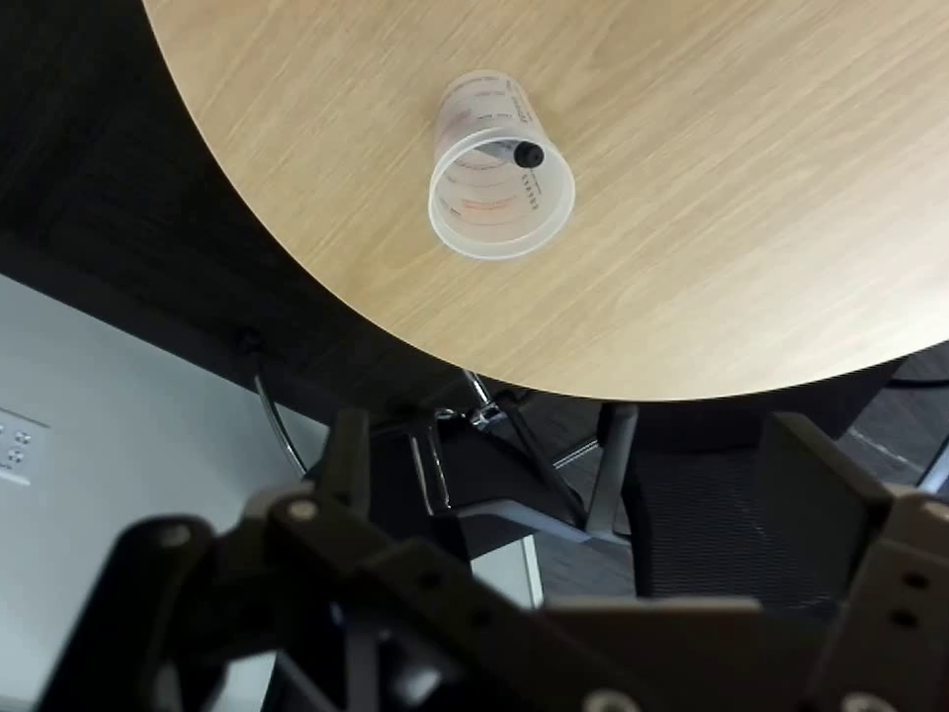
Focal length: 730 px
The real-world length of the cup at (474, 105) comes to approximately 12.6 cm.
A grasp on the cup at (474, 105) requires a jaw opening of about 8.1 cm.
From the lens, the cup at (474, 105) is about 46.1 cm away.
